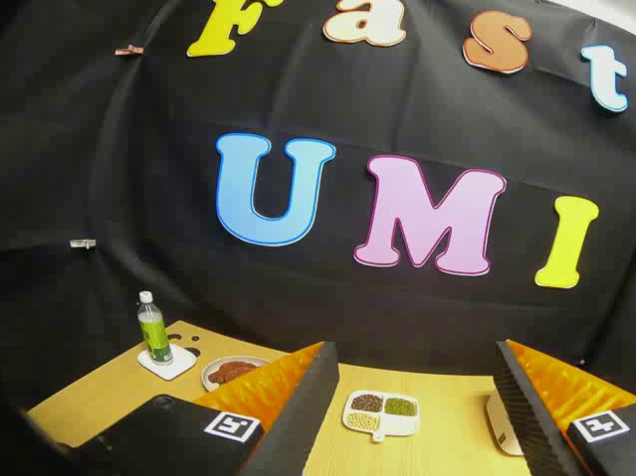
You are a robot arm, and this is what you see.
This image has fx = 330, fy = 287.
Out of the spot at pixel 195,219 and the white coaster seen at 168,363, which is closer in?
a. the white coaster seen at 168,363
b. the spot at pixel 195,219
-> a
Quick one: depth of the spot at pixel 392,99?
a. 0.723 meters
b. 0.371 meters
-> a
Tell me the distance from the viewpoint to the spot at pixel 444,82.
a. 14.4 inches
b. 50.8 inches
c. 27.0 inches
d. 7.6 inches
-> c
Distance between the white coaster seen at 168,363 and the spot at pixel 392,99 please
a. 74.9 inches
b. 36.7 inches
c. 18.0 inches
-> b
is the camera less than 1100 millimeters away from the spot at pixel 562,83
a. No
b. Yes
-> b
